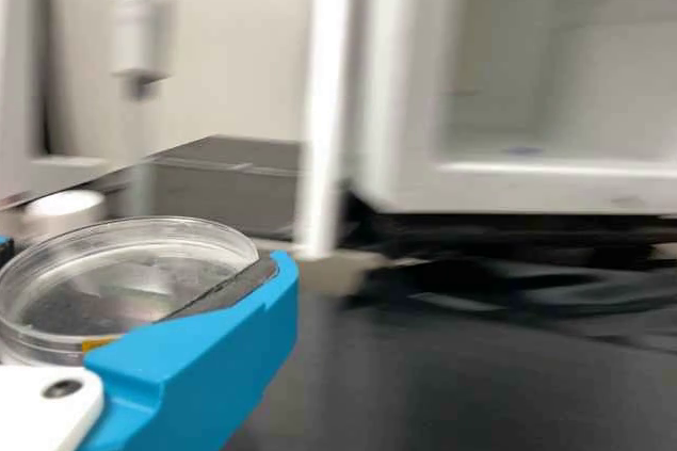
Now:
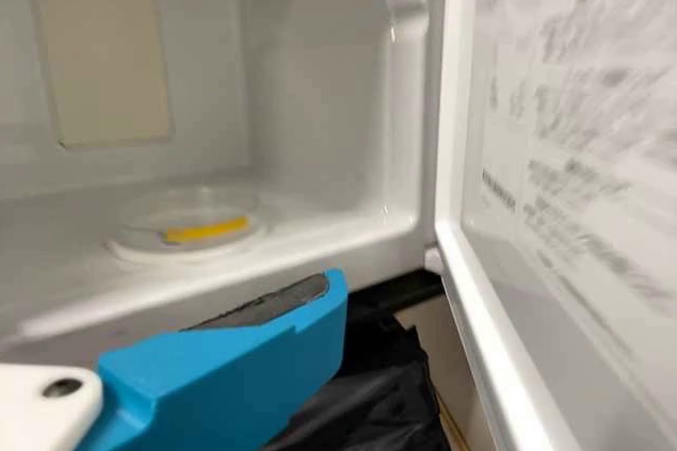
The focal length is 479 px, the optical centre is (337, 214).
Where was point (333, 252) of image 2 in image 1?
[631, 169]
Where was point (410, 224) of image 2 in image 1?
out of view
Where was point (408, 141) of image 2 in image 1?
out of view
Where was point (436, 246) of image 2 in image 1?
out of view
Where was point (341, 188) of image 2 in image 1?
[624, 136]
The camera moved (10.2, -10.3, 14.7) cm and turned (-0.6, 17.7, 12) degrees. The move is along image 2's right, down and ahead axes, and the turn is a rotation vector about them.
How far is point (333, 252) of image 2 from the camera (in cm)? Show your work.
Same point in image 1: (631, 169)
Lens distortion: small
Without the rotation = (631, 169) rotated by (0.6, -17.7, -12) degrees = (442, 131)
Parallax in y = 131 - 252 = -121 px
Pixels from centre = 131 - 214 = -83 px
Depth = (focal length × move down - pixels from centre × move ahead) / parallax = (479 × (-10.3) - (-83) × 14.7) / (-121) = (-4933.7 - (-1220.1)) / (-121) = -3713.6 / (-121) = 30.7 cm
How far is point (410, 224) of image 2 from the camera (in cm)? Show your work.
Same point in image 1: out of view, so can't triangulate
Estimated depth ≈ 33.8 cm
